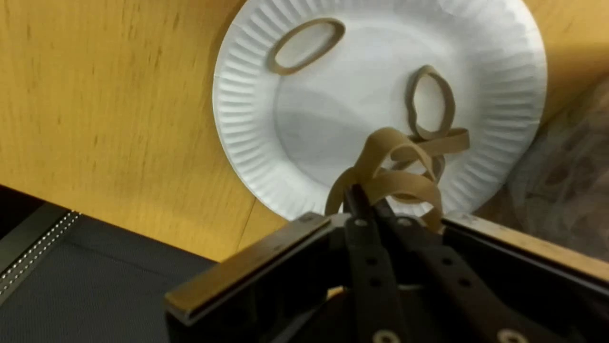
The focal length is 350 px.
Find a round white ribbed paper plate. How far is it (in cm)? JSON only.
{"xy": [297, 119], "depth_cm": 27.3}
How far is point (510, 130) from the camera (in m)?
0.241
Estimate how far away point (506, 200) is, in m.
0.246
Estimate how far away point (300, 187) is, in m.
0.305
